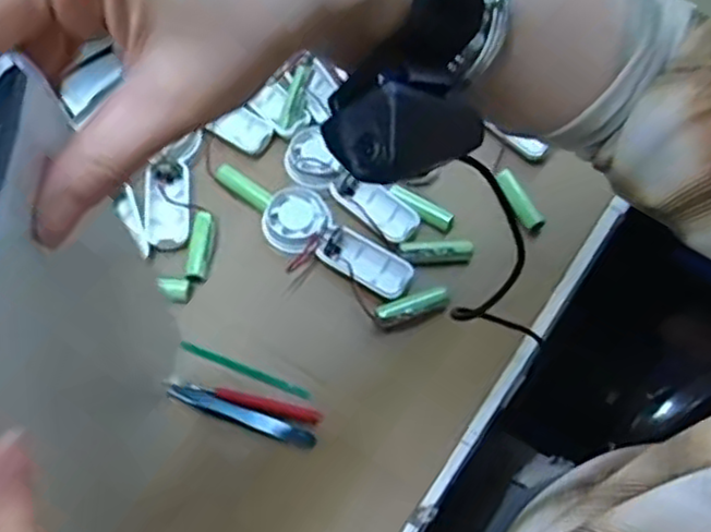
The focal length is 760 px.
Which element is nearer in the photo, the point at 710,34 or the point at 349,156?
the point at 349,156

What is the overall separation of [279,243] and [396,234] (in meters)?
0.081

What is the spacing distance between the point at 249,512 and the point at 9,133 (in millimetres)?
306

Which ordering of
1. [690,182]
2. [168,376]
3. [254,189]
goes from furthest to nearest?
1. [254,189]
2. [168,376]
3. [690,182]

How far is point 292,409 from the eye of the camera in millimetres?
483

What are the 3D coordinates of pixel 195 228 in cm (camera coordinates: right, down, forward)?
(-11.2, -2.6, 53.5)

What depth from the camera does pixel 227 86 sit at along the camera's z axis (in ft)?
0.686

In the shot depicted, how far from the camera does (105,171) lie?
0.204 m

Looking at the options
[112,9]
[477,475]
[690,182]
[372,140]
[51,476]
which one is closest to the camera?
[112,9]

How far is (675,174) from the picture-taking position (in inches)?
12.86

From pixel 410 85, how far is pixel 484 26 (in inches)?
1.60

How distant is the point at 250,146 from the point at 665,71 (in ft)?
1.051

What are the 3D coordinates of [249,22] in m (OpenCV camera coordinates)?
(-0.029, -0.067, 0.208)

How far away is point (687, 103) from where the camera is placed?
323 mm

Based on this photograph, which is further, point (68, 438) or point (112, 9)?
point (68, 438)

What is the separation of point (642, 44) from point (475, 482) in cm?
43.9

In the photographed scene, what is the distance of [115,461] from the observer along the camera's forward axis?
0.433 meters

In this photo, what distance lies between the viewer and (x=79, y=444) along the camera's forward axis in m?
0.428

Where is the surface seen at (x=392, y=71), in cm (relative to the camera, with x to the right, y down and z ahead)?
(1.3, -6.9, 27.1)

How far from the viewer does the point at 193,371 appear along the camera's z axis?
490mm

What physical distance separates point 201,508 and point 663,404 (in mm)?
948

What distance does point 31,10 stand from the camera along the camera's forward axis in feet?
0.598
